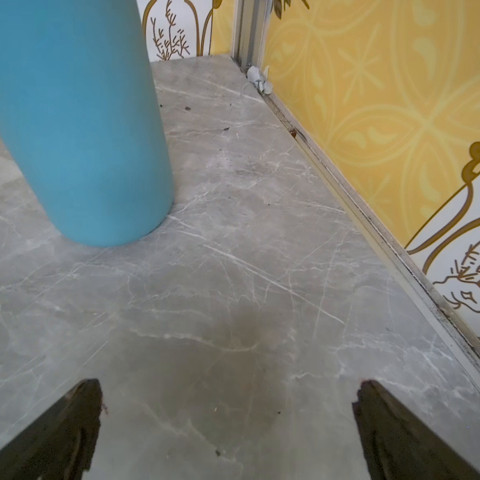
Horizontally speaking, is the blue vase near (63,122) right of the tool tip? no
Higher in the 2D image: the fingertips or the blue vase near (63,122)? the blue vase near (63,122)
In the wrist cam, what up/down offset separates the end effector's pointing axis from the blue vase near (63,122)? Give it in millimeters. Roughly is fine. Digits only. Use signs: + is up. +76
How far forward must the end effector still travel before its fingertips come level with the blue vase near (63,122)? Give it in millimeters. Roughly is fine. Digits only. 86
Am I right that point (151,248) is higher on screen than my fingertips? yes
